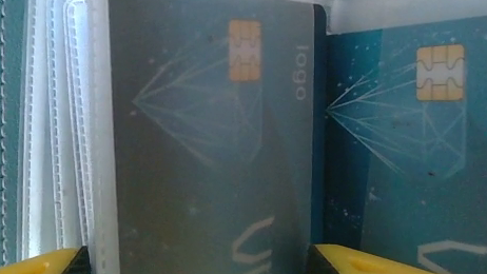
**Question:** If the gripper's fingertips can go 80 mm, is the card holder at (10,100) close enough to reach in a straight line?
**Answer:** Yes.

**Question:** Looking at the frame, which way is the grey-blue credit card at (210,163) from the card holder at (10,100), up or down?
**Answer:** Down.

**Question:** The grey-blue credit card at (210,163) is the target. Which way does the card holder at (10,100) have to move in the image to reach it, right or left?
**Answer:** Right.

